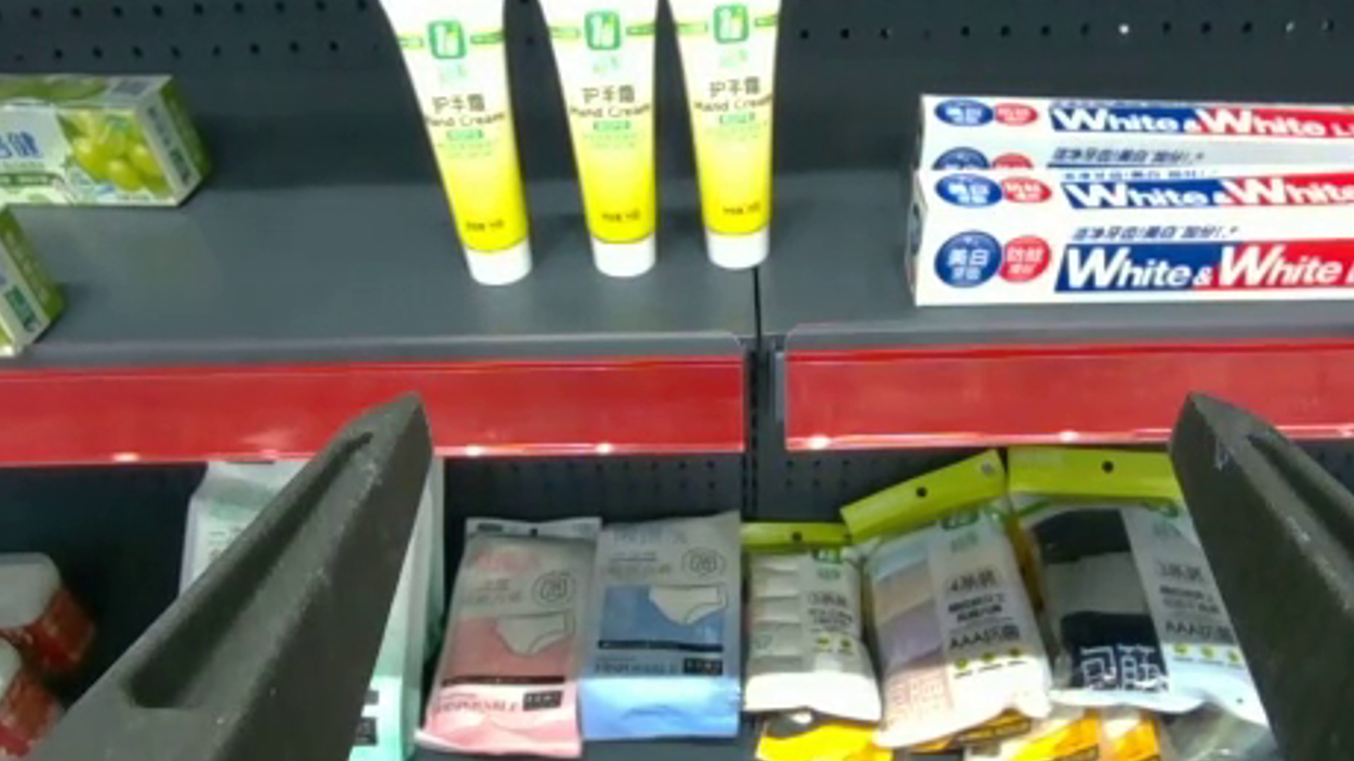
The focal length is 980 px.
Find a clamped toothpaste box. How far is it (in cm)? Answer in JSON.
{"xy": [1041, 236], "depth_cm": 37.4}
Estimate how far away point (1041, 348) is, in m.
0.38
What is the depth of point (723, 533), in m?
0.81
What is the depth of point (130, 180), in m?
0.47
